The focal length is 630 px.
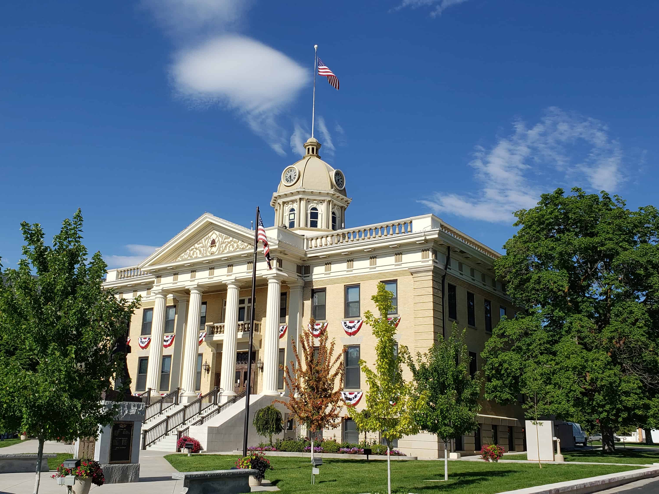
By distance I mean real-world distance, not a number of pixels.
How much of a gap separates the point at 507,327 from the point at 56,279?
25.3m

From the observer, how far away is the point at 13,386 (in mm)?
13095

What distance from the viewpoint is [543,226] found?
114 feet

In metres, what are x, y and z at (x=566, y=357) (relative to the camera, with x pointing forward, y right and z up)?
(30.49, 11.12, -5.19)

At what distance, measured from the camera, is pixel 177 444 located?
30297 mm

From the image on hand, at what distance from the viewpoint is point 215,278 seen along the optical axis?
38734 mm

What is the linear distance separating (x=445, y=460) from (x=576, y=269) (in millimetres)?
17115

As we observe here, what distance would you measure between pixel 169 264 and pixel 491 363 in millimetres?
20834

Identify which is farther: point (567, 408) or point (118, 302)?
point (567, 408)

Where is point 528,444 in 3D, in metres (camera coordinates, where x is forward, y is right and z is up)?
(28.93, 8.88, -8.84)

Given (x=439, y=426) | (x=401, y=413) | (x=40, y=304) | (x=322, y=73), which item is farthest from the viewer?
(x=322, y=73)

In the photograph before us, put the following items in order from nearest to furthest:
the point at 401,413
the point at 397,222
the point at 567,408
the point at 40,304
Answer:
the point at 40,304, the point at 401,413, the point at 567,408, the point at 397,222

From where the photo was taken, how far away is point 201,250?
1582 inches

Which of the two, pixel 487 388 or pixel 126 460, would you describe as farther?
pixel 487 388

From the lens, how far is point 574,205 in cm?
3375

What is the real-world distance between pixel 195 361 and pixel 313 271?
29.6 feet

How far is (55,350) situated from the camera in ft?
44.1

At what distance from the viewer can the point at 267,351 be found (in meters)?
36.0

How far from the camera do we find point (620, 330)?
29860mm

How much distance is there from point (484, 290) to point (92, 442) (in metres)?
26.6

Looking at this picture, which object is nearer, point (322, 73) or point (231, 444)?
point (231, 444)

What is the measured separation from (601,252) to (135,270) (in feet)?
102

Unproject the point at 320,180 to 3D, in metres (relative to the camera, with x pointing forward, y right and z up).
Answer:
(49.66, -0.75, 5.24)
